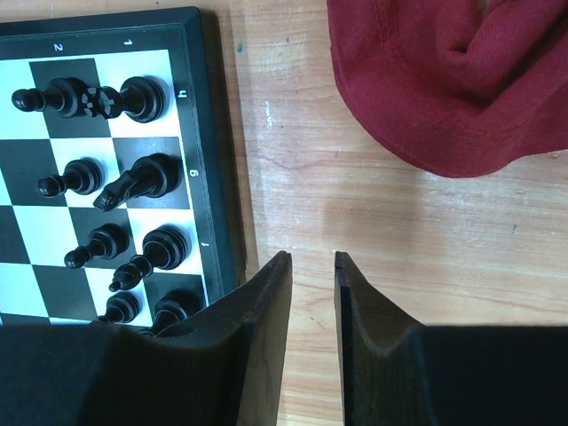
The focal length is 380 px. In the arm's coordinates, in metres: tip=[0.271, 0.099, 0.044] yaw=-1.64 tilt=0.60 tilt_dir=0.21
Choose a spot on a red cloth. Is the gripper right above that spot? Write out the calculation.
Red cloth: at (476, 89)
Where the gripper would land: (326, 236)
Error right in the picture ≈ 0.053 m
Error up in the picture ≈ 0.064 m
Picture right, in the arm's axes = (cos(yaw), sin(yaw)) = (cos(-1.64), sin(-1.64)) = (-0.069, -0.998)
Picture up, in the arm's axes = (-sin(yaw), cos(yaw)) = (0.998, -0.069)
Move = error right · picture right + error up · picture up = 0.053 · (-0.069, -0.998) + 0.064 · (0.998, -0.069) = (0.060, -0.057) m
Target = tip + move = (0.271, 0.099) + (0.060, -0.057) = (0.331, 0.042) m
Distance to move = √(0.060² + (-0.057)²) = 0.083 m
Lined up (within 0.02 m)? 0.083 ≥ 0.02, so no
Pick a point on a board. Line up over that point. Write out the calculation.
Board: at (19, 228)
Where the gripper would land: (326, 236)
Error right in the picture ≈ -0.151 m
Error up in the picture ≈ 0.000 m
Picture right, in the arm's axes = (cos(yaw), sin(yaw)) = (cos(-1.64), sin(-1.64)) = (-0.069, -0.998)
Picture up, in the arm's axes = (-sin(yaw), cos(yaw)) = (0.998, -0.069)
Move = error right · picture right + error up · picture up = -0.151 · (-0.069, -0.998) + 0.000 · (0.998, -0.069) = (0.010, 0.151) m
Target = tip + move = (0.271, 0.099) + (0.010, 0.151) = (0.281, 0.250) m
Distance to move = √(0.010² + 0.151²) = 0.151 m
Lined up to begin with (within 0.02 m)? 0.151 ≥ 0.02, so no
